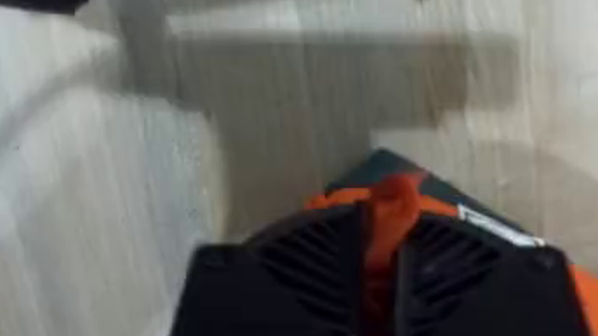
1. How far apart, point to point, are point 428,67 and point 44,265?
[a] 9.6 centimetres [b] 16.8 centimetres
[b] 16.8 centimetres
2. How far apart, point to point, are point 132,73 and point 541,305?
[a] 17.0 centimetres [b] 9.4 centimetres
[a] 17.0 centimetres
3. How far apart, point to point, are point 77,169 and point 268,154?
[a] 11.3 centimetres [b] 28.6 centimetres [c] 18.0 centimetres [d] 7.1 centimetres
[d] 7.1 centimetres
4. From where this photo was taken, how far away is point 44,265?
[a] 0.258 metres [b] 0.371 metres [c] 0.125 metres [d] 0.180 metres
[a] 0.258 metres
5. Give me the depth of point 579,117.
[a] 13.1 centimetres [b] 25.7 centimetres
[b] 25.7 centimetres
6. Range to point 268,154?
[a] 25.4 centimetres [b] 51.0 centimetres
[a] 25.4 centimetres
